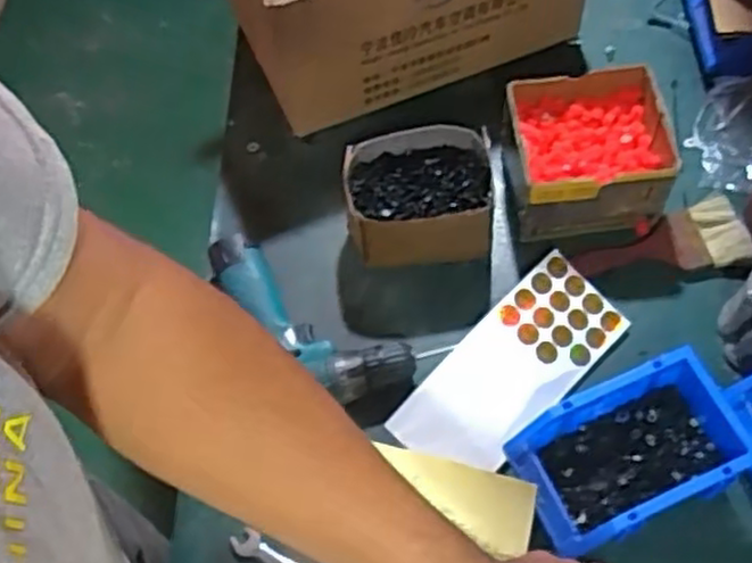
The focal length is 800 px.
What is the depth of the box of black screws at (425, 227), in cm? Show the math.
Opposite edges: (344, 194), (490, 194)
Physical size ≈ 14.9 cm
Apparent size = 490 − 344 = 146 px
Distance = focal length × physical size / apparent size = 800 × 14.9 / 146 = 81.6 cm
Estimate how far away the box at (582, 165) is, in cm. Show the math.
Opposite edges: (511, 179), (678, 157)
Physical size ≈ 17.4 cm
Apparent size = √((678 − 511)² + (179 − 157)²) = 168 px
Distance = focal length × physical size / apparent size = 800 × 17.4 / 168 = 82.9 cm
